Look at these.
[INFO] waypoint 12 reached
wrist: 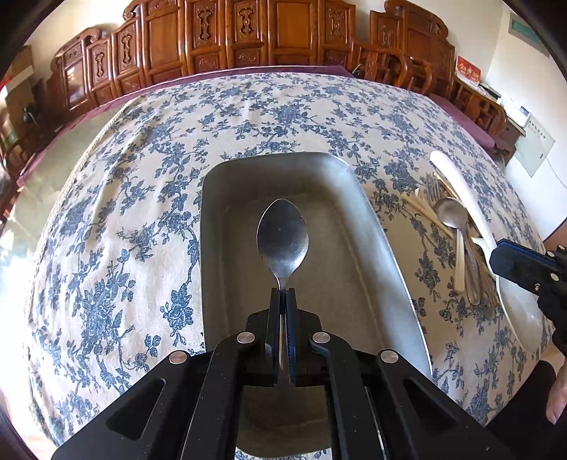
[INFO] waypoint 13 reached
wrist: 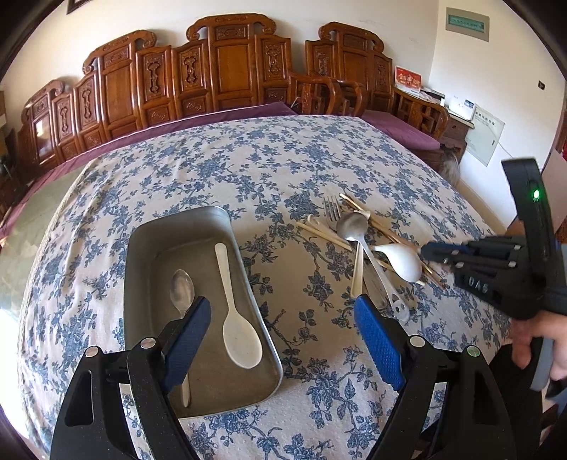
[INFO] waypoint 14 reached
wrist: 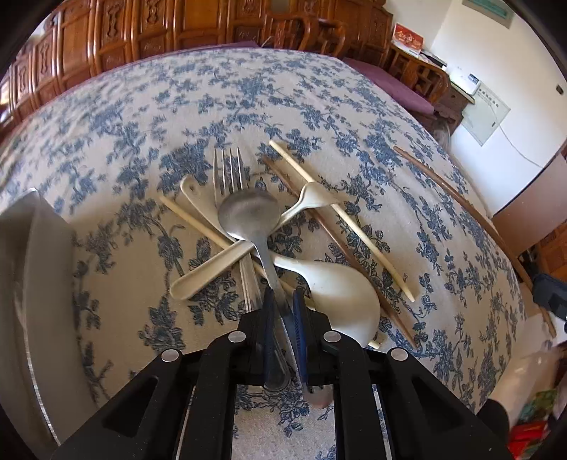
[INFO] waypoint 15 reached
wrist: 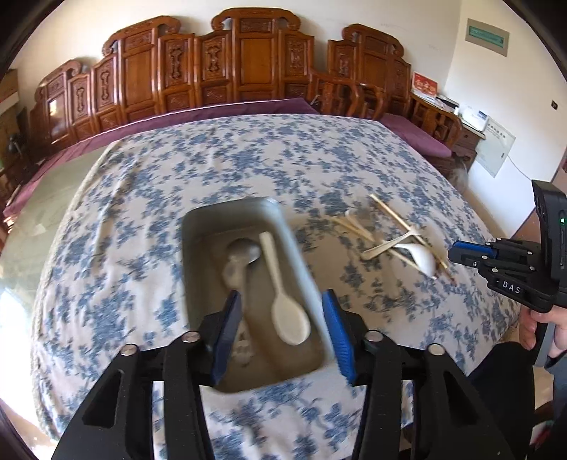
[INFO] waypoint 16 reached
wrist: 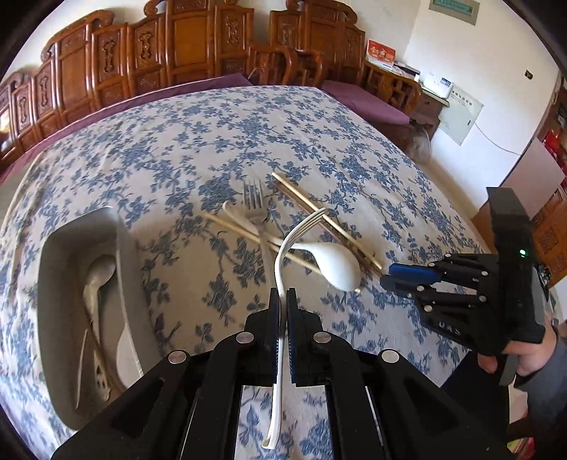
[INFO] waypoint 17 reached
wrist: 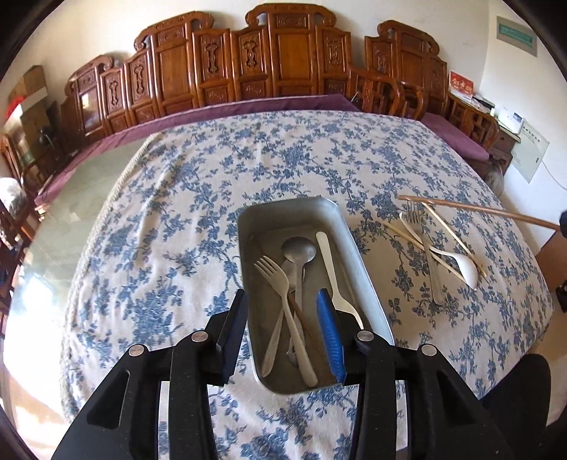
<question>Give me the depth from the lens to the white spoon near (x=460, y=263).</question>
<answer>0.236 m</answer>
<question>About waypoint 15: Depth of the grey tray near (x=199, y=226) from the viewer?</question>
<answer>0.266 m</answer>
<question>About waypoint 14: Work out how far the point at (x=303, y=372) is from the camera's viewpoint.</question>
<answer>0.069 m</answer>
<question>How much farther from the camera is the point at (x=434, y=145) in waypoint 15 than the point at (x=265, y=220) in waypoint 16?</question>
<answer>0.668 m</answer>
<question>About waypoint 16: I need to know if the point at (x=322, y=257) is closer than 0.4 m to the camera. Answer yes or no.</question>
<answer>yes</answer>
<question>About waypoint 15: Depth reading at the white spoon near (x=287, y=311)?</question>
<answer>0.220 m</answer>
